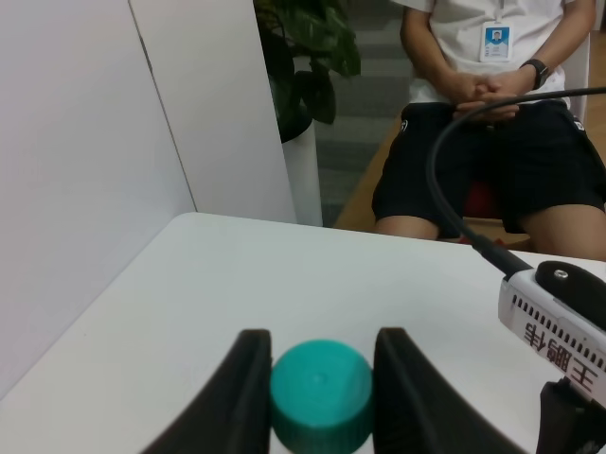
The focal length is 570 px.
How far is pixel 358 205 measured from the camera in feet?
5.783

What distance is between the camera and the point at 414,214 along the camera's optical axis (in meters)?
1.118

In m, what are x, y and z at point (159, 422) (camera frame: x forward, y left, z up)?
(0.542, 0.141, -0.180)

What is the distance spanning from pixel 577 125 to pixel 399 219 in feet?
1.392

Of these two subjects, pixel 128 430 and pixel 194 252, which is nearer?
pixel 128 430

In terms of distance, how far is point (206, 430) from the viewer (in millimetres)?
83

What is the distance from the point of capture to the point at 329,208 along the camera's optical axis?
1958mm

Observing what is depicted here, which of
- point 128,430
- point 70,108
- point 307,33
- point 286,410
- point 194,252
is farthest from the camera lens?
point 307,33

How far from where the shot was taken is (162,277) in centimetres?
71.9

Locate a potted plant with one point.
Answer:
(303, 57)

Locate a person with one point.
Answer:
(492, 113)

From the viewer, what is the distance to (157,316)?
26.01 inches

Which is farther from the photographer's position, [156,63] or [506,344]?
[156,63]

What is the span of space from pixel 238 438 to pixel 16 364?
2.009 feet

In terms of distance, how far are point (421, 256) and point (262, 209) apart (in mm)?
502

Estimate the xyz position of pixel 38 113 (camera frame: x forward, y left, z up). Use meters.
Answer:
(0.584, 0.273, 0.117)

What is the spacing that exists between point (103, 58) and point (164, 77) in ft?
0.397

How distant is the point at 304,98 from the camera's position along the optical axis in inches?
58.43

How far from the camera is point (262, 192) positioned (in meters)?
1.120
